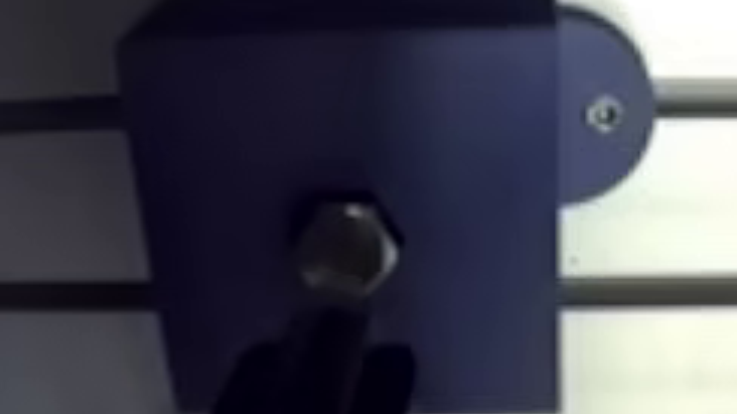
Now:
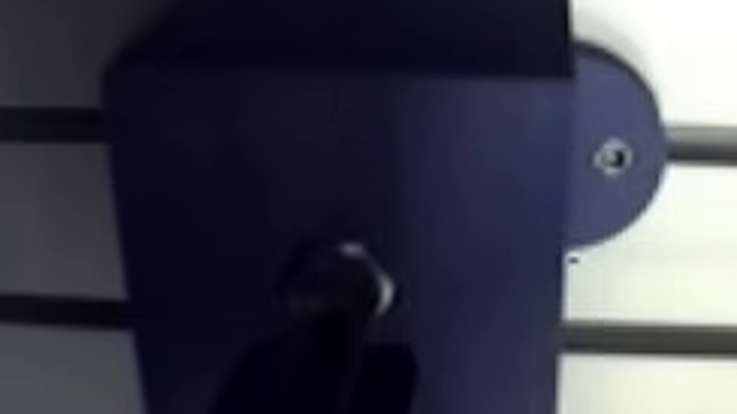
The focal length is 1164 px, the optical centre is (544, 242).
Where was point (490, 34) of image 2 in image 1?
out of view
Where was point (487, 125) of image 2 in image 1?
[480, 76]
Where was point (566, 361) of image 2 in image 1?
[565, 316]
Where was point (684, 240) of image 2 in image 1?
[674, 190]
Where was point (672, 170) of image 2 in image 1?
[660, 124]
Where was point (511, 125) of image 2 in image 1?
[503, 75]
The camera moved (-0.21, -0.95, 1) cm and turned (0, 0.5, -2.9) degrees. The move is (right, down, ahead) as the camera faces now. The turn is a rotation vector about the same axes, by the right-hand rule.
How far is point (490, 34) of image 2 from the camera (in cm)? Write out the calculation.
In image 1: out of view, so can't triangulate
Depth ≈ 19.2 cm
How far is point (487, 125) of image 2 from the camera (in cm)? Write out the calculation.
In image 1: (480, 76)
Lens distortion: small
With the camera's turn undone = (480, 76) rotated by (0, -0.5, 2.9) degrees = (478, 73)
Shift in y = 73 - 125 = -52 px
Pixels from centre = 73 - 242 = -169 px
Depth = (focal length * move down - pixels from centre * move ahead) / shift = (1164 * (-0.95) - (-169) * 1) / (-52) = (-1105.8 - (-169)) / (-52) = -936.8 / (-52) = 18.0 cm
